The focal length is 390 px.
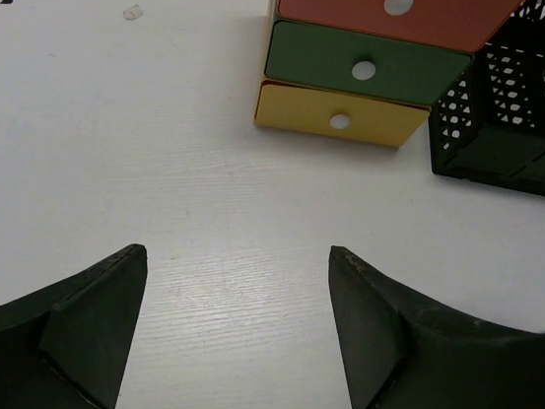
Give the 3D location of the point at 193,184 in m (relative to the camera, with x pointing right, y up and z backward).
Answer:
(-0.086, 0.021, -0.419)

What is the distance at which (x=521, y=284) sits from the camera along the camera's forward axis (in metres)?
0.44

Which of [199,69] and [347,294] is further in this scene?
[199,69]

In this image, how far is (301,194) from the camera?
0.44 meters

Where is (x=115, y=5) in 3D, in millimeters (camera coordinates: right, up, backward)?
(-214, 273, -517)

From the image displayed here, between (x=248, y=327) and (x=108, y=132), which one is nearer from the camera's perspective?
(x=248, y=327)

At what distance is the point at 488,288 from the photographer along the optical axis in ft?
1.40

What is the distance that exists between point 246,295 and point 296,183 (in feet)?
0.46

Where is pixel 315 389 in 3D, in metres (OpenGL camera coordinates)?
(0.039, -0.167, -0.348)

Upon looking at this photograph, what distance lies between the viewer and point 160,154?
0.43 meters

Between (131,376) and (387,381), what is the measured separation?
0.988 feet

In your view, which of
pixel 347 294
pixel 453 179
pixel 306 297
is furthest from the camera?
pixel 453 179

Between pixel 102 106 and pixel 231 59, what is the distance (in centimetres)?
17.7

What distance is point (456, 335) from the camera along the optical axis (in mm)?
64

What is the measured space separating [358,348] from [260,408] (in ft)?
0.87

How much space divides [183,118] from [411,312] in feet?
1.36

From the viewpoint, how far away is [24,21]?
0.48 meters

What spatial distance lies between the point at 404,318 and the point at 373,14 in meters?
0.31

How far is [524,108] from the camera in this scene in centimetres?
55.6

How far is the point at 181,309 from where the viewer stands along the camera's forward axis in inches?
14.06

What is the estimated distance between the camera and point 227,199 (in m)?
0.42

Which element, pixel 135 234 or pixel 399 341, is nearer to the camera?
pixel 399 341

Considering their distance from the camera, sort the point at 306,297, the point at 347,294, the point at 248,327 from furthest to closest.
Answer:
the point at 306,297 → the point at 248,327 → the point at 347,294
